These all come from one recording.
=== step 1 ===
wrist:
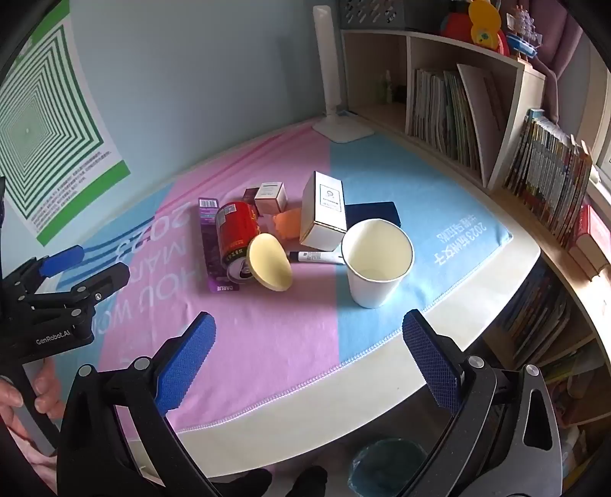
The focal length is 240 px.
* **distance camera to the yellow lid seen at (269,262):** 29 cm.
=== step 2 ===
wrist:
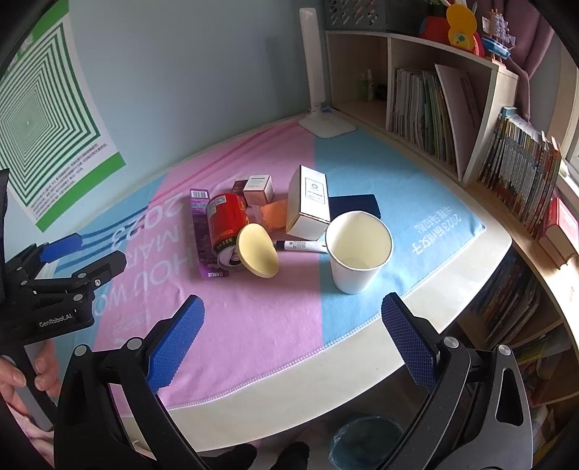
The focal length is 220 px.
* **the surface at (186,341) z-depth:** 9 cm.
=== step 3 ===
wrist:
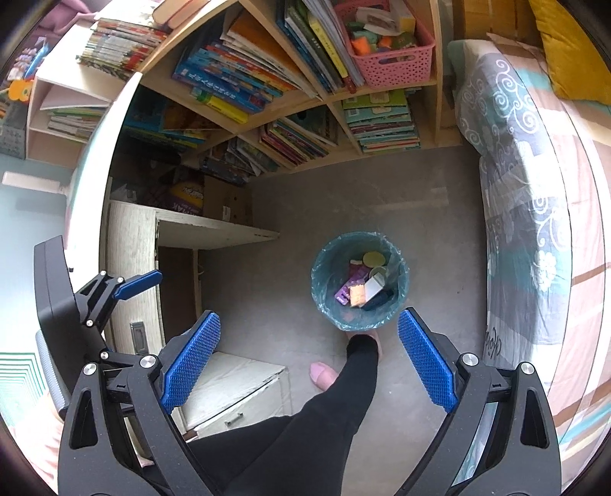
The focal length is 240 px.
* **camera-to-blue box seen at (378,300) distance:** 68 cm.
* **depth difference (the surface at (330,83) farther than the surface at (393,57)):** 14 cm.
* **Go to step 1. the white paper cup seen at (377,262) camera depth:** 27 cm.
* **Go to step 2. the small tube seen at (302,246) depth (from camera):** 32 cm.
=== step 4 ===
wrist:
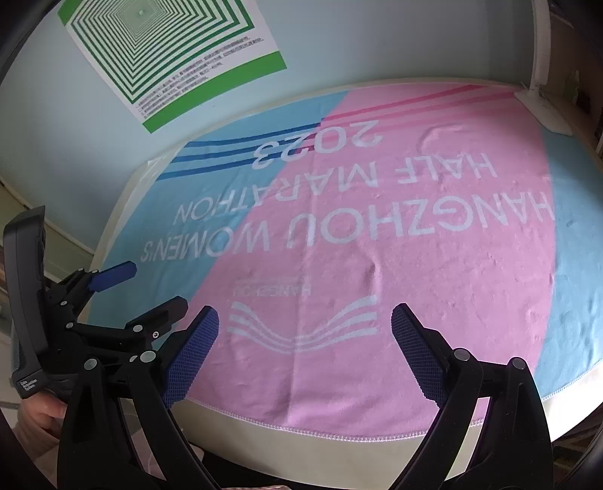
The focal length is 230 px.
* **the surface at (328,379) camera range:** 19 cm.
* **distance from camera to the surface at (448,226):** 22 cm.
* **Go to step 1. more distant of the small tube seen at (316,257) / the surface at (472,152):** The surface at (472,152).
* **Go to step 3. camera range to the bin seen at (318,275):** 62 cm.
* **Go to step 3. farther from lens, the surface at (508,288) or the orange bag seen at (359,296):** The orange bag seen at (359,296).
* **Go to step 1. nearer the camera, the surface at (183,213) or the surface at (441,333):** The surface at (441,333).
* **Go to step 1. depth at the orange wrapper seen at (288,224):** 35 cm.
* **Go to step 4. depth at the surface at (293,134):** 39 cm.
